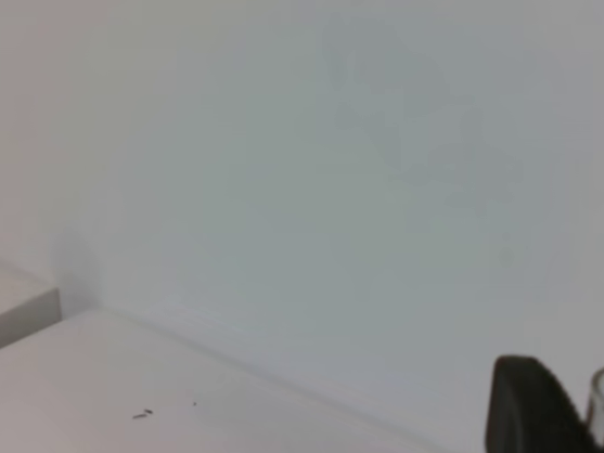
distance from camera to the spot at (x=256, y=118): 0.377 m
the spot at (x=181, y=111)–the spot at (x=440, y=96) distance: 0.168 m
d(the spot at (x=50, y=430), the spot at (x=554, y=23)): 0.346 m
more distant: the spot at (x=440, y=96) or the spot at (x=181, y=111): the spot at (x=181, y=111)
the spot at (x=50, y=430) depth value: 0.392 m
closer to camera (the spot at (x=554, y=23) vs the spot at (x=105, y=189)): the spot at (x=554, y=23)
